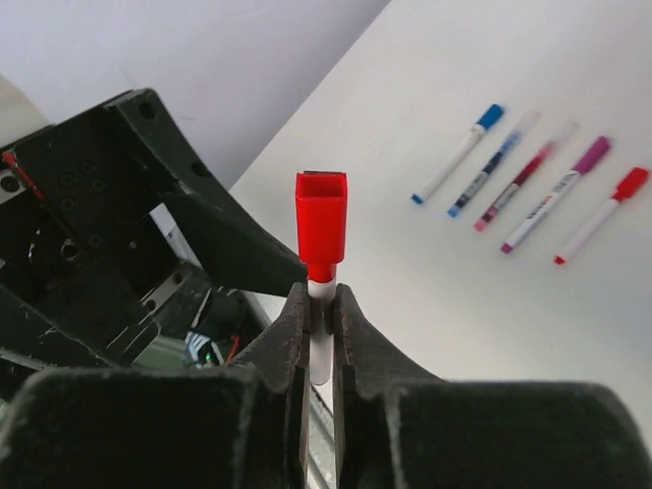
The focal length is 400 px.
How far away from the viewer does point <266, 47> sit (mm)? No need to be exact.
Approximately 692mm
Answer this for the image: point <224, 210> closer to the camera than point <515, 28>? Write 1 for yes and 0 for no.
1
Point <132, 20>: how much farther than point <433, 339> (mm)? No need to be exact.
Approximately 194mm
